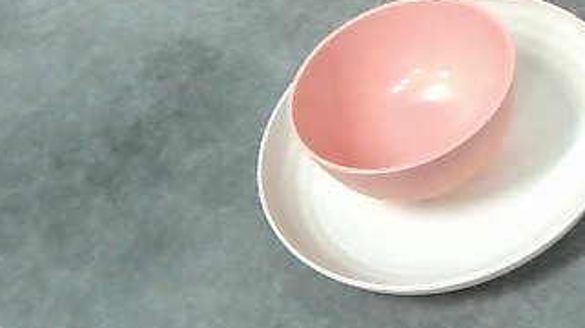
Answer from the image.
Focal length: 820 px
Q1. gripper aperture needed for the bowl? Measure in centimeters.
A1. The estimated width of the bowl is 11.6cm.

